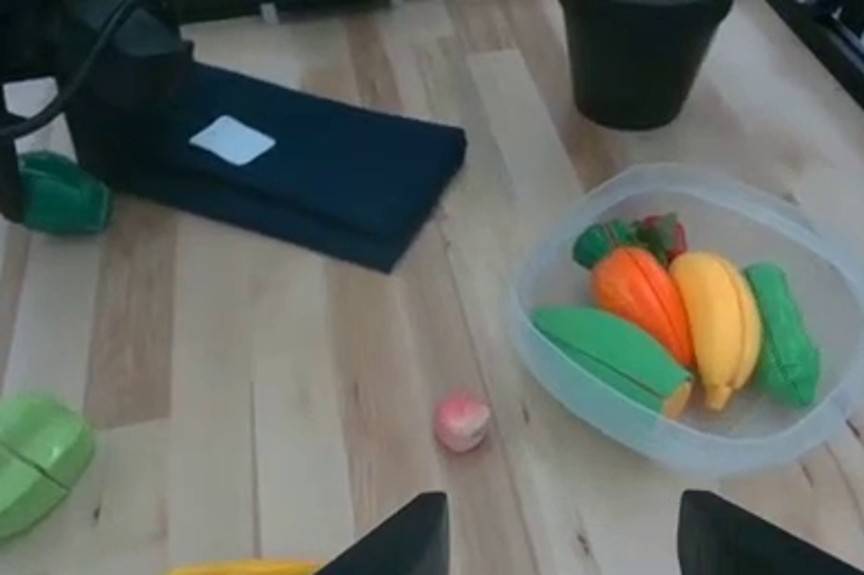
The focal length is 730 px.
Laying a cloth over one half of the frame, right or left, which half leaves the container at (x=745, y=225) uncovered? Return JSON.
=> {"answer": "left"}
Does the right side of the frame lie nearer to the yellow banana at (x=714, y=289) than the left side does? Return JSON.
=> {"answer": "yes"}
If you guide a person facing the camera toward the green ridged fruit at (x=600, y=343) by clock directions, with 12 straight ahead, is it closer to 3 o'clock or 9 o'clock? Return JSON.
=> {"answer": "9 o'clock"}
